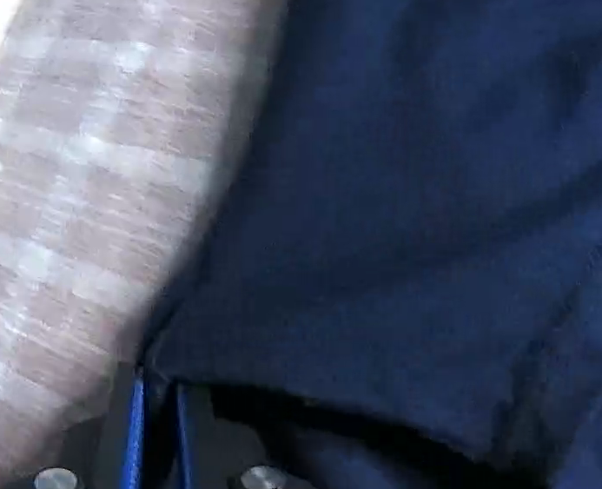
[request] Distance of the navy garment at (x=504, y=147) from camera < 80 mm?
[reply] No.
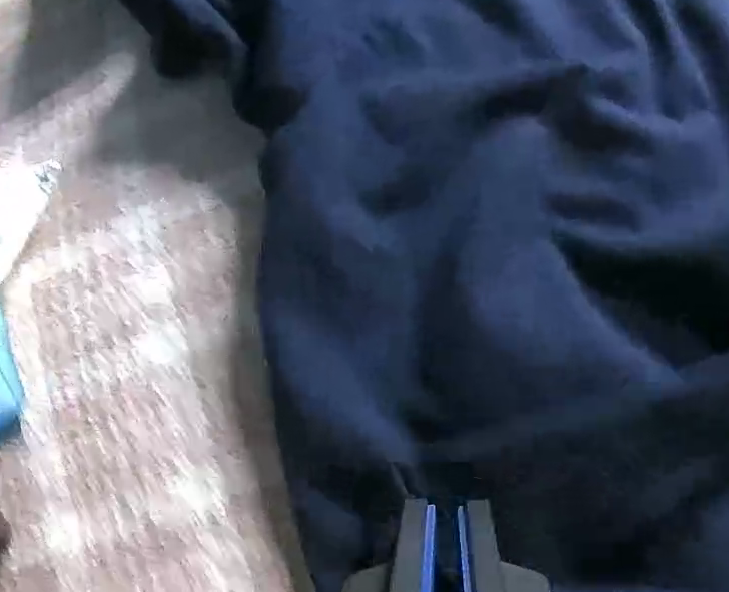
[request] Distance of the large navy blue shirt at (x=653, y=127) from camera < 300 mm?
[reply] Yes.
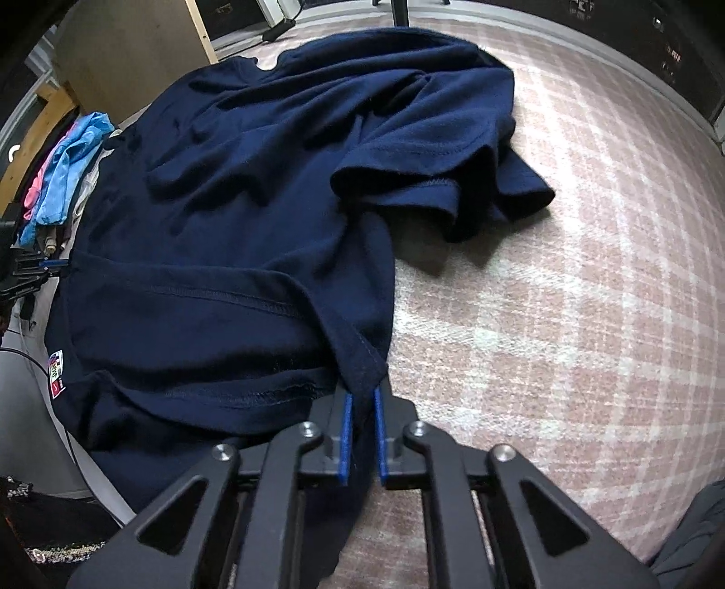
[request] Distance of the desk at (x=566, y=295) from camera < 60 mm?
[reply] No.
